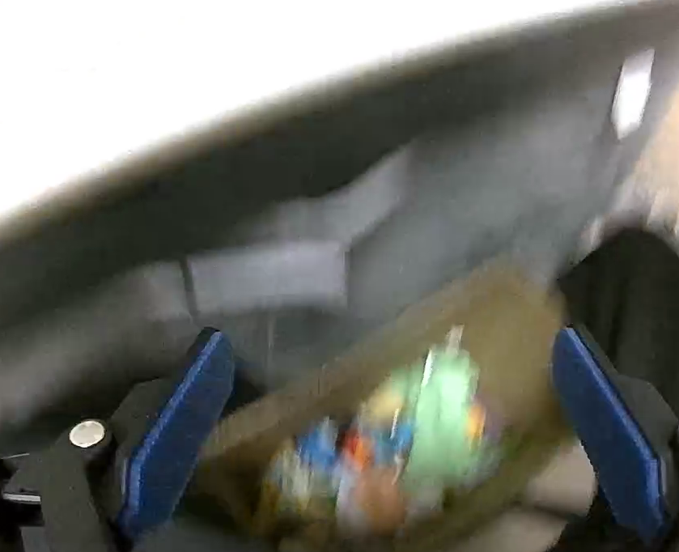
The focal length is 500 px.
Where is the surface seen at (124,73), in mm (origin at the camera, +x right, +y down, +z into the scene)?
(-58, -50, 113)

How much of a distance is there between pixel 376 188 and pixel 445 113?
0.043 meters

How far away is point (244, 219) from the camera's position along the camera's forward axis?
0.530ft

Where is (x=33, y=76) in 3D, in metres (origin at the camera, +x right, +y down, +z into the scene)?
(-0.088, -0.051, 0.112)

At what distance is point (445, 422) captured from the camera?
2.087 feet

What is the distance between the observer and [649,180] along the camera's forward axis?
677mm

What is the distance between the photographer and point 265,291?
21.5 centimetres

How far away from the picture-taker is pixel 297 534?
55.8 cm

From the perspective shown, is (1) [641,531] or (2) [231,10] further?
(2) [231,10]

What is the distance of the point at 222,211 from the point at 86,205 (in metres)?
0.046

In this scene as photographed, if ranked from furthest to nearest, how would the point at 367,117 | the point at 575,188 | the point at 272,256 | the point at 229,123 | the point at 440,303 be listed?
the point at 440,303 → the point at 575,188 → the point at 272,256 → the point at 367,117 → the point at 229,123

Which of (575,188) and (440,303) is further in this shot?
(440,303)

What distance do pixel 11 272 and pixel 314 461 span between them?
54.1cm

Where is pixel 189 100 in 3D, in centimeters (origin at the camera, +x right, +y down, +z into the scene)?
(-3.7, -4.1, 11.0)

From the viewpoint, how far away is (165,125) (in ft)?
0.357

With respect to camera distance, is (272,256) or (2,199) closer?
(2,199)

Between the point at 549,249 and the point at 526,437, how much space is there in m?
0.292

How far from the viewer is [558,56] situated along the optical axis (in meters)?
0.179

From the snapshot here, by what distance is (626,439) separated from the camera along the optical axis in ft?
0.246

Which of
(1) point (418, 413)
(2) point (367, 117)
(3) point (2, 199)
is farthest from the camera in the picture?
(1) point (418, 413)

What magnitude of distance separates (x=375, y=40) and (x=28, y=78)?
10.0 centimetres

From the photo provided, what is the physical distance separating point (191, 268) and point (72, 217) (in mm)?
59

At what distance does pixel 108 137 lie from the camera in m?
0.104
